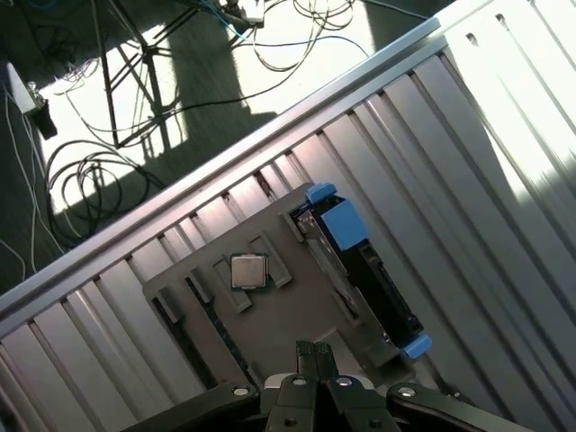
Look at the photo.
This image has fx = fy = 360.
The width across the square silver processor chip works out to 4 centimetres.
